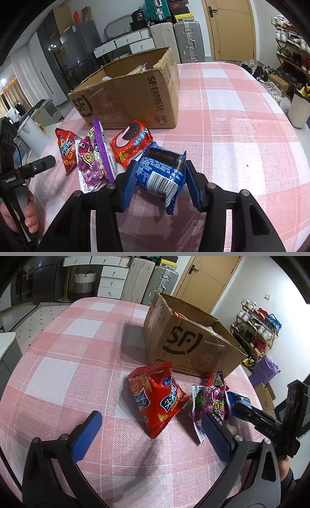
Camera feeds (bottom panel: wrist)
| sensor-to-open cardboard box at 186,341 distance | 7.1 inches |
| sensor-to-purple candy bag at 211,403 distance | 6.5 inches |
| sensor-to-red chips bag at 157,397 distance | 5.2 inches |
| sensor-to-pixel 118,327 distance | 11.4 inches |
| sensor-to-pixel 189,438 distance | 6.4 inches |
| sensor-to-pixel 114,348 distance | 9.0 inches |
